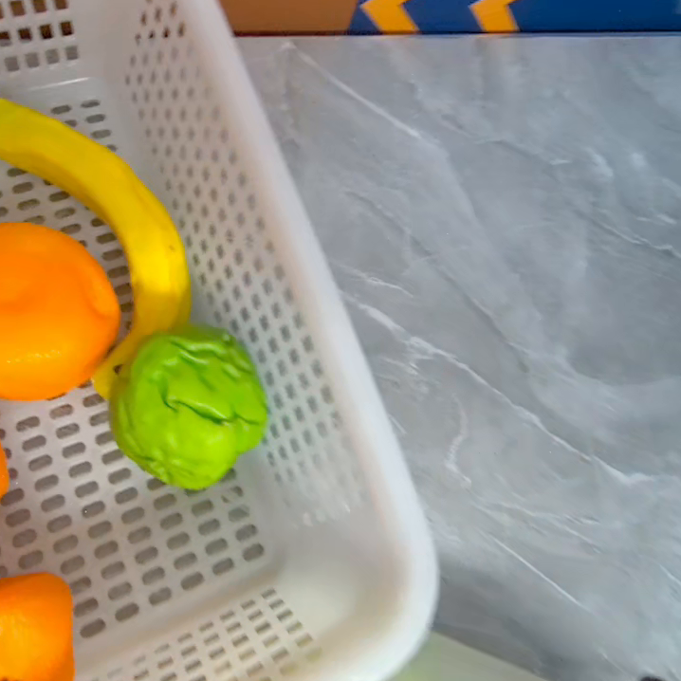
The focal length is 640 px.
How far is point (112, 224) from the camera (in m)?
0.317
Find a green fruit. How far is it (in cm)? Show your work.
Pixel: (189, 406)
Edges: (131, 459), (245, 350)
Size in the image = √((245 - 131)² + (459 - 350)²) = 158 px
Actual size ≈ 6.5 cm
Depth = focal length · actual size / size in the image = 640 · 6.5 / 158 = 26.3 cm
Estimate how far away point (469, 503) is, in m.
0.361
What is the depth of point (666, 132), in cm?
47.2
